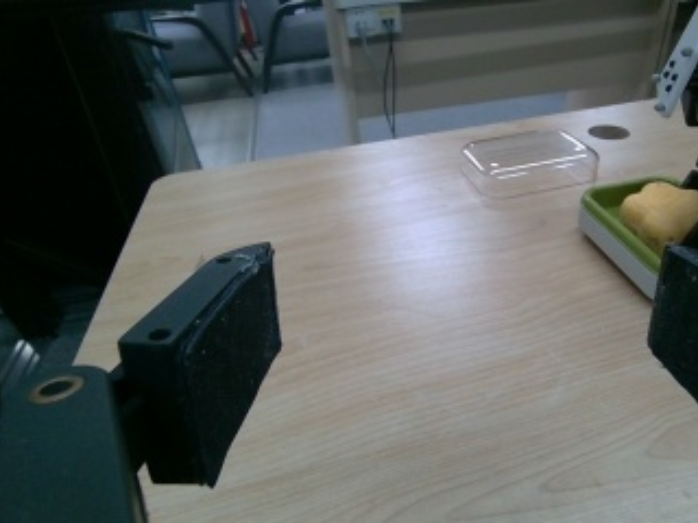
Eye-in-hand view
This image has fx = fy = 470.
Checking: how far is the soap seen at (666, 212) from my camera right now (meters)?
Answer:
0.33 m
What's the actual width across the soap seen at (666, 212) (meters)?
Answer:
0.05 m
